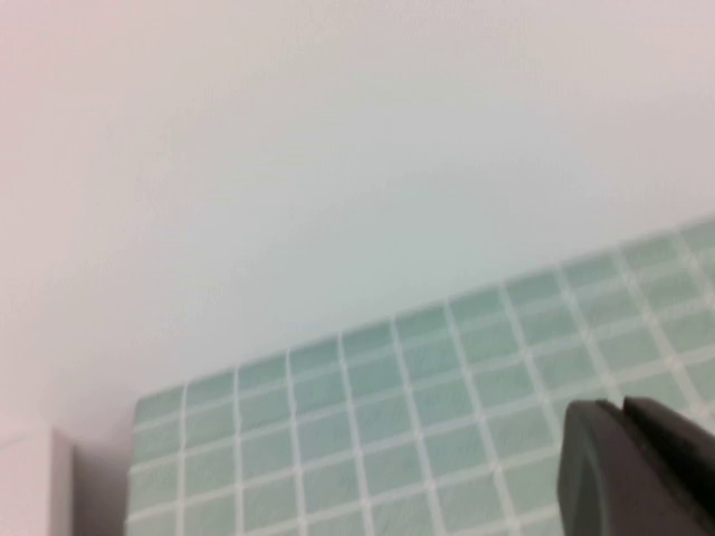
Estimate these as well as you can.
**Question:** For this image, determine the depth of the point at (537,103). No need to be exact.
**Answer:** About 487 mm

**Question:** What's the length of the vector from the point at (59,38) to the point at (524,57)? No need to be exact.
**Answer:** About 292 mm

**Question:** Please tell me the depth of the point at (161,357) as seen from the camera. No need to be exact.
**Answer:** About 609 mm

